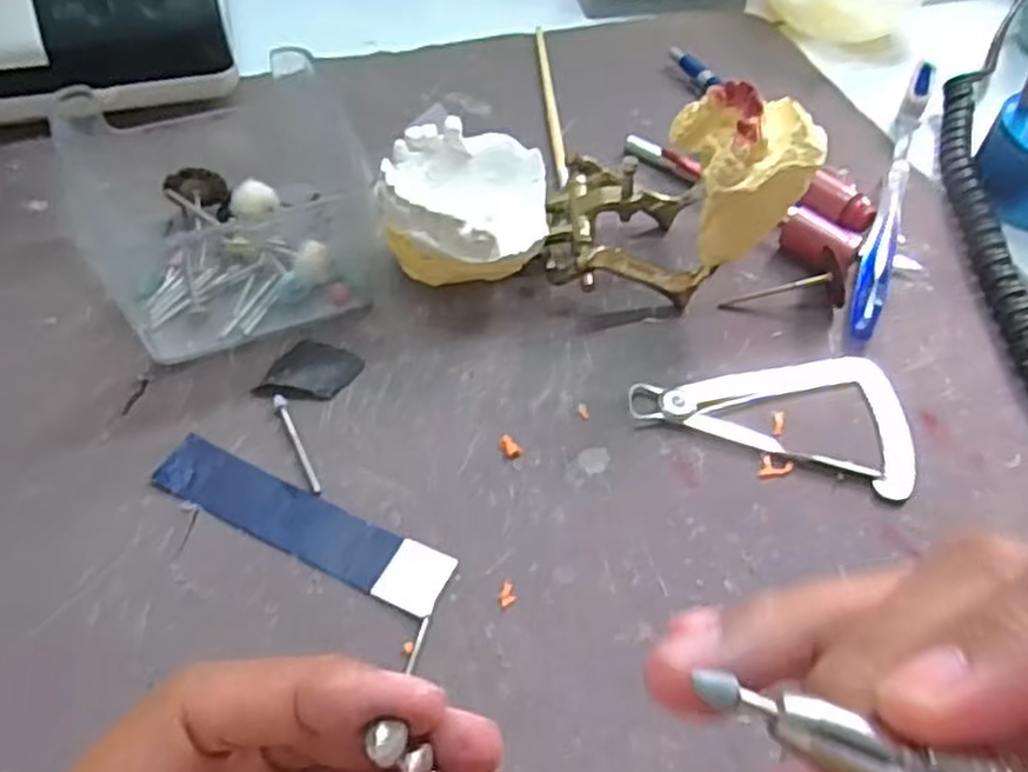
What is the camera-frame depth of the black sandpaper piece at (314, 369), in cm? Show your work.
Edges: (251, 393), (364, 361)
Real size across the line of sight ≈ 4.2 cm
Apparent size = sqrt((364 - 251)^2 + (393 - 361)^2) = 117 px
Focal length ≈ 820 px
Depth = focal length * real size / apparent size = 820 * 4.2 / 117 = 29.4 cm
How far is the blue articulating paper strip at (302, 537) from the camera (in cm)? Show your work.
Edges: (165, 458), (441, 591)
Real size across the line of sight ≈ 9.7 cm
Apparent size = sqrt((441 - 165)^2 + (591 - 458)^2) = 306 px
Depth = focal length * real size / apparent size = 820 * 9.7 / 306 = 26.0 cm
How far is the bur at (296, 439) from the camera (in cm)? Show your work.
Edges: (276, 394), (317, 494)
Real size across the line of sight ≈ 3.7 cm
Apparent size = sqrt((317 - 276)^2 + (494 - 394)^2) = 108 px
Depth = focal length * real size / apparent size = 820 * 3.7 / 108 = 28.1 cm
